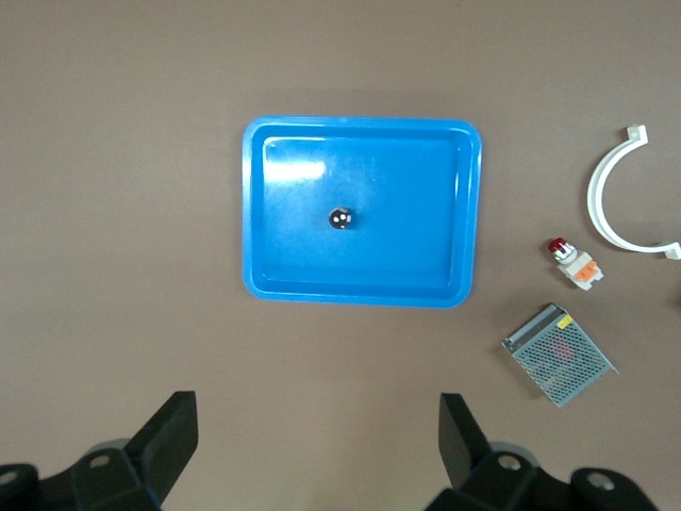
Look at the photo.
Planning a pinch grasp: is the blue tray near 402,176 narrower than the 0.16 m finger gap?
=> No
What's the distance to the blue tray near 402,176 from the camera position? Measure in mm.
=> About 604 mm
